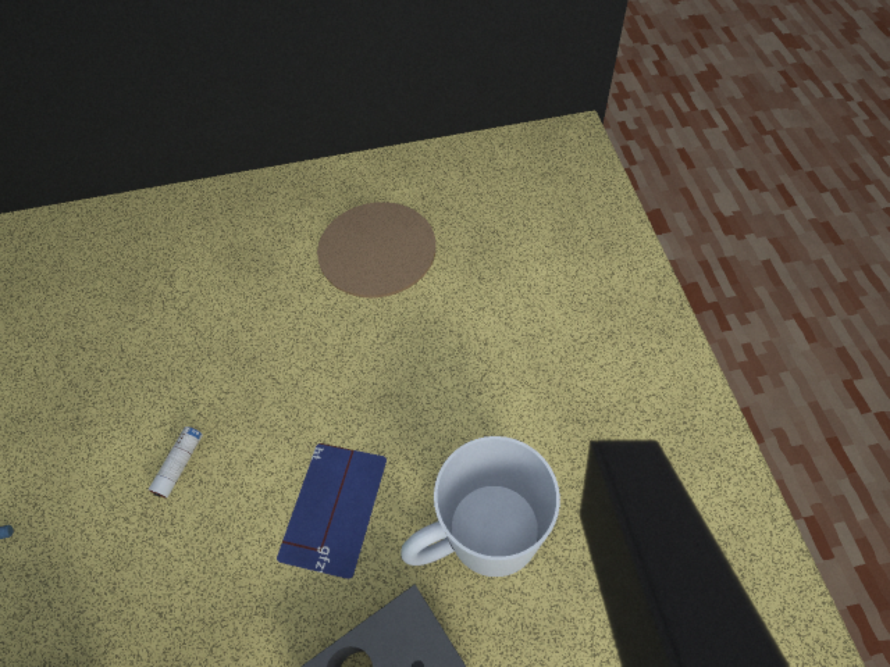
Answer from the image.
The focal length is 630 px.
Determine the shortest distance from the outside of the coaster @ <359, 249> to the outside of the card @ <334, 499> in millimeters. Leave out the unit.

132

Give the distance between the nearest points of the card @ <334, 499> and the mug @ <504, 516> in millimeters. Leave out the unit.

46

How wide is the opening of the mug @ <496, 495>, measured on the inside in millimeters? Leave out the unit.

68

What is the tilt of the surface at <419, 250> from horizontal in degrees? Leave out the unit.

0

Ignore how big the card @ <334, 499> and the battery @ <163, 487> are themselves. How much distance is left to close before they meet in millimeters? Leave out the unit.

85

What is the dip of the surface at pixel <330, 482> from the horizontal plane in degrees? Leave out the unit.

0

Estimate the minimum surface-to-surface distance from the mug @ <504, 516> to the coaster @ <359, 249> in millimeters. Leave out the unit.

179

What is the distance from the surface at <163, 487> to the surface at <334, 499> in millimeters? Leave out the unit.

119

